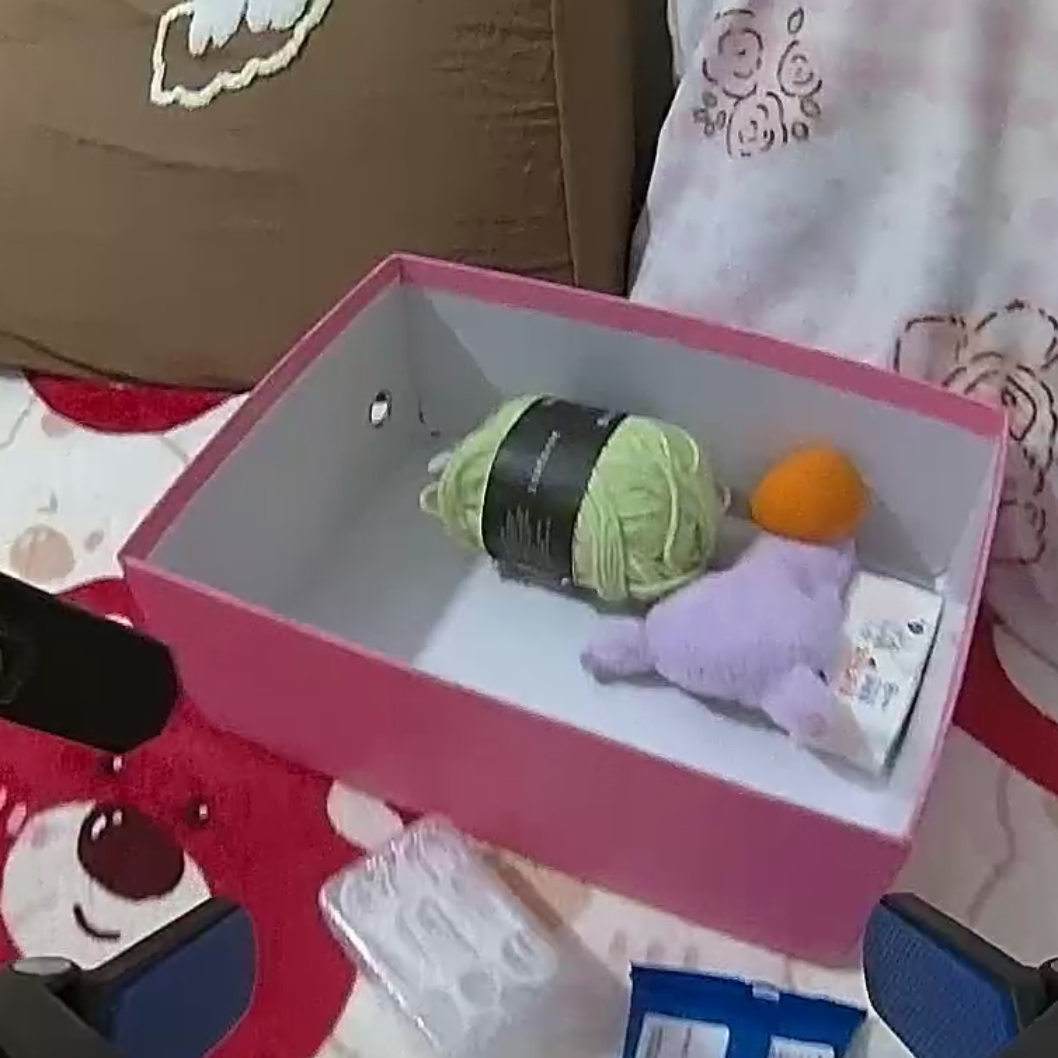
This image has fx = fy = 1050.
Query: Perspective aside, which is smaller, the pink box at (320, 681) or the orange ball?
Result: The orange ball.
Query: Getting the orange ball to the pink box at (320, 681) means moving it which way on screen, right or left?
Result: Left.
Query: left or right: which way does the brown pillow at (163, 111) go to reach the orange ball?
Result: Right.
